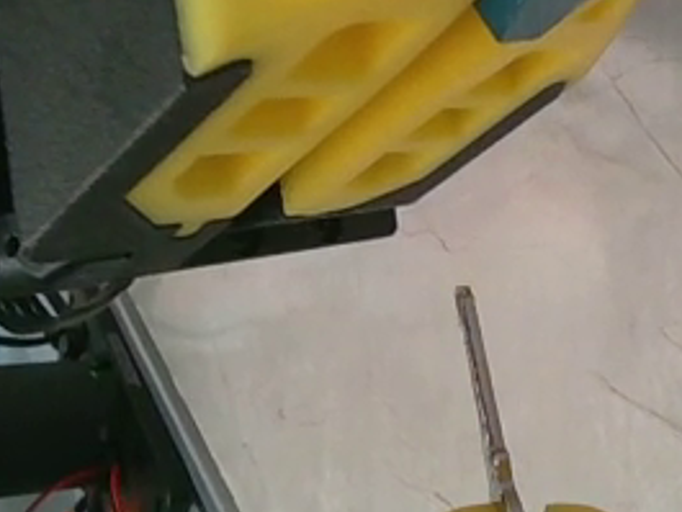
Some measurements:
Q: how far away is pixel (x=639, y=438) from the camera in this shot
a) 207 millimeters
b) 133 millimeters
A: a
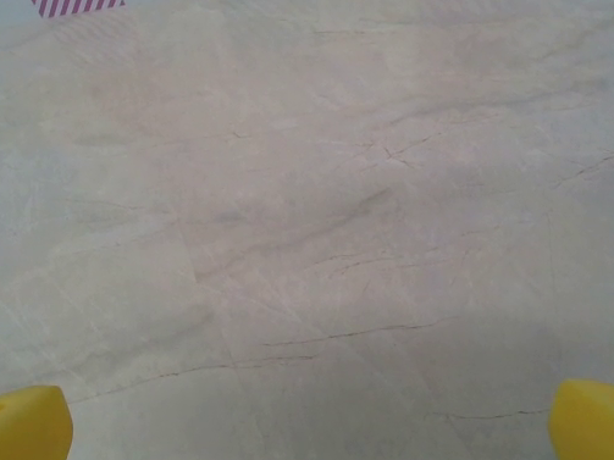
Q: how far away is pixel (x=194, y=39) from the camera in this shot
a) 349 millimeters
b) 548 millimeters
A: a
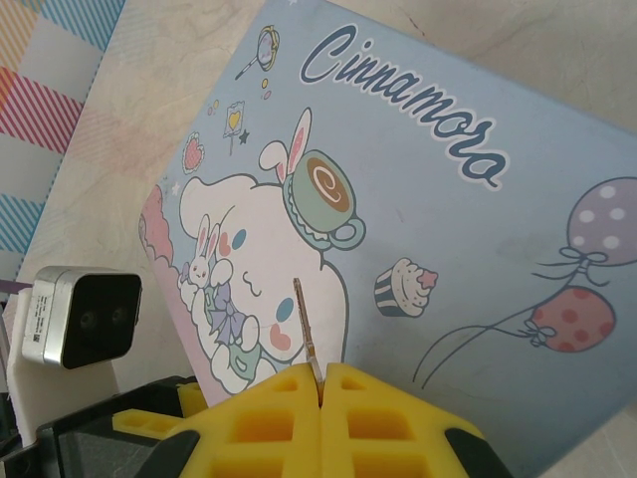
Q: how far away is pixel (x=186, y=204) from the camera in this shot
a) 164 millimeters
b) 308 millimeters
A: a
